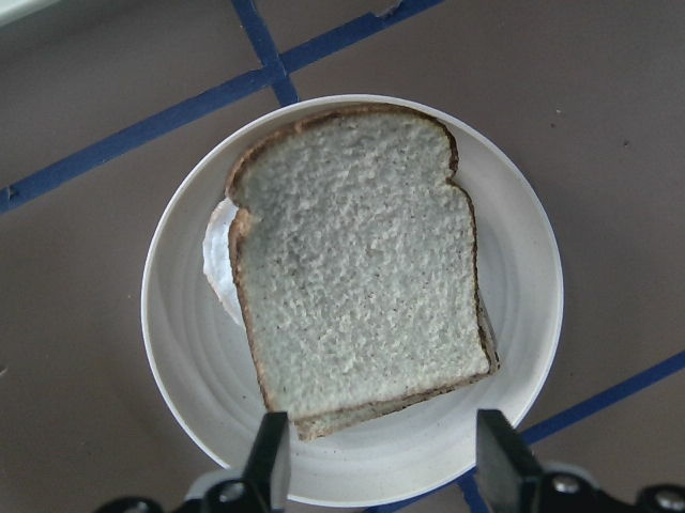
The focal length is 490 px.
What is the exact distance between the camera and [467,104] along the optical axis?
0.25 m

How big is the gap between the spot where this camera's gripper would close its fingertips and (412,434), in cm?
11.4

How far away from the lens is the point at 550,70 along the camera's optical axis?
9.89 inches

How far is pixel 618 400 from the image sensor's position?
28.2cm

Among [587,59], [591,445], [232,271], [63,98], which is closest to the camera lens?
[232,271]

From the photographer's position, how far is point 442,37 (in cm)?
24.3

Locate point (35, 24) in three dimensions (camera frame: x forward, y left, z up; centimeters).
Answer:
(22.4, 14.3, 10.5)

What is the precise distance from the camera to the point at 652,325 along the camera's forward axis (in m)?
0.28

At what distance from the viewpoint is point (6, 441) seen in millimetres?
250

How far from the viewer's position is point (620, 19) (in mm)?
251

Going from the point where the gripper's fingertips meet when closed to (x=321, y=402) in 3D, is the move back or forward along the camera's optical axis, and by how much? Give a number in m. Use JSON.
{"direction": "forward", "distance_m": 0.064}

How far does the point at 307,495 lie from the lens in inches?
9.74

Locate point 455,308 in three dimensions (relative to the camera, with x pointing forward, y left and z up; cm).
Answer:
(22.9, -4.9, -2.6)

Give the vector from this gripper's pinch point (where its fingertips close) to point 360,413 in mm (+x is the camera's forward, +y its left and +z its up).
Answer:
(70, 6, -14)

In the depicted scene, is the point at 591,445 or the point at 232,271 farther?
the point at 591,445

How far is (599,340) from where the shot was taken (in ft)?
0.91

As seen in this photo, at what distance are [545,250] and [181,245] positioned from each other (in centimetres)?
17.3

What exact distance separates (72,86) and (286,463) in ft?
0.64

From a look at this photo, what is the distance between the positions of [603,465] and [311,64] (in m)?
0.28

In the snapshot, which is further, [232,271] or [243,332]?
[243,332]

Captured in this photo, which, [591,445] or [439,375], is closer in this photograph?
[439,375]

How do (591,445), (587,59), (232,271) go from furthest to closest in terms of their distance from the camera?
(591,445) → (587,59) → (232,271)

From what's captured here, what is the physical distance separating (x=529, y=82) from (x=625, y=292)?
0.13m

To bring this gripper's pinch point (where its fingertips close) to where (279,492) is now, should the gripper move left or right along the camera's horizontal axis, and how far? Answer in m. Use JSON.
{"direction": "left", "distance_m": 0.029}

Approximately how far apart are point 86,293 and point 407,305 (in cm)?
15.8

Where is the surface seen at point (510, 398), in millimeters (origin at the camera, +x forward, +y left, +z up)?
(255, -83, -75)

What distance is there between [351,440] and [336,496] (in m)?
0.03
